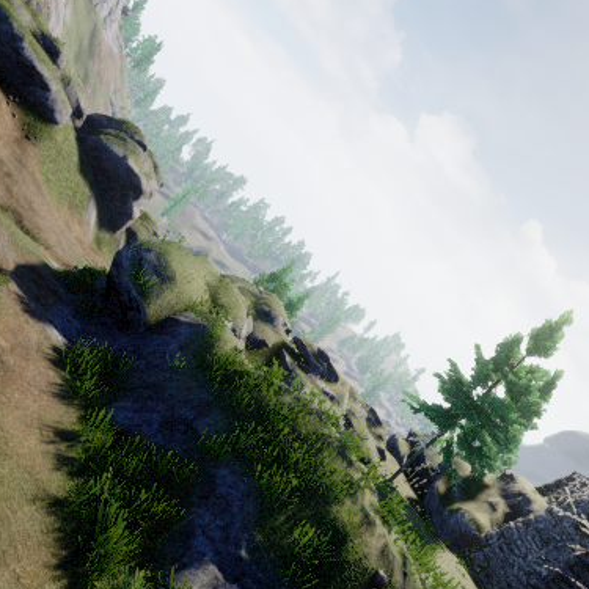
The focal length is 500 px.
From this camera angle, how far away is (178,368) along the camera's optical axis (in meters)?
14.3

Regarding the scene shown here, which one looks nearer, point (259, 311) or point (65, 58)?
point (259, 311)

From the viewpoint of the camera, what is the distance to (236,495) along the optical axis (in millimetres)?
10783

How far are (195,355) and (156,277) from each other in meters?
3.17

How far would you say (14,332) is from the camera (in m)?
12.8

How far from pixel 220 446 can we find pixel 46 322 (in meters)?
6.33

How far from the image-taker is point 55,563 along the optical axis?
8.11m

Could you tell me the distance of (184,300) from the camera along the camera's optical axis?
17690mm

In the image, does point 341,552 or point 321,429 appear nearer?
point 341,552

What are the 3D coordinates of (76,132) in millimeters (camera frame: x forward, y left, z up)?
(30296, 12550, 9518)

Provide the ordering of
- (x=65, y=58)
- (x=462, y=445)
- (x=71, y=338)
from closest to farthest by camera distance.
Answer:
(x=71, y=338), (x=462, y=445), (x=65, y=58)

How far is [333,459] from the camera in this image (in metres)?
13.0

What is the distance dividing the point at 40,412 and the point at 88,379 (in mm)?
2709

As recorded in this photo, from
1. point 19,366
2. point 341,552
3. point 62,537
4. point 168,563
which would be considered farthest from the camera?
point 19,366

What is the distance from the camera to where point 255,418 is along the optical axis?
13034 mm

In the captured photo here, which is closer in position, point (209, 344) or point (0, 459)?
point (0, 459)

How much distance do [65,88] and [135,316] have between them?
19.1 m

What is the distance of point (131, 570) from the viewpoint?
880 cm

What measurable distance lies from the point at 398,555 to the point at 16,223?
18.2m

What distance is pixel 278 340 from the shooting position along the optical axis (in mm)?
26876

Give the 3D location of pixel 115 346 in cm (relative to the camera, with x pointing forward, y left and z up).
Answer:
(1440, 480, -137)

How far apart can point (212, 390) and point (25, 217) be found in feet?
43.2

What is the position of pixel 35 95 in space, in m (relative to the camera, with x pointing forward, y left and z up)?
(26.11, 12.81, 10.06)
